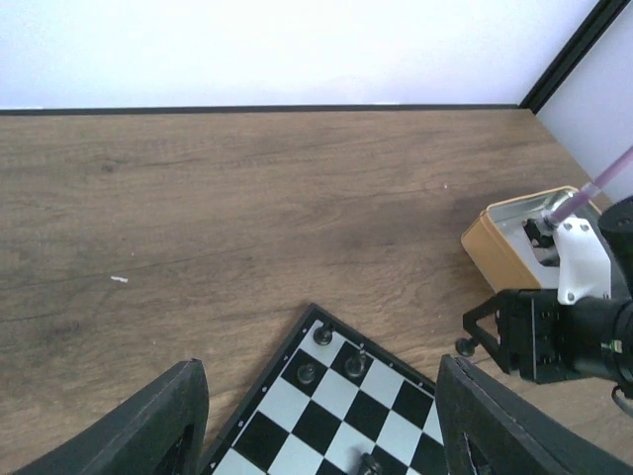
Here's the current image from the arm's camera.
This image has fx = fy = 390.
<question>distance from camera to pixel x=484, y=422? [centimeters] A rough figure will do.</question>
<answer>7 centimeters</answer>
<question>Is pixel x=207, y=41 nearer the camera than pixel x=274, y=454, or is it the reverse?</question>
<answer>Pixel x=274, y=454</answer>
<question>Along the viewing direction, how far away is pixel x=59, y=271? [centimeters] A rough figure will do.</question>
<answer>35 centimeters</answer>
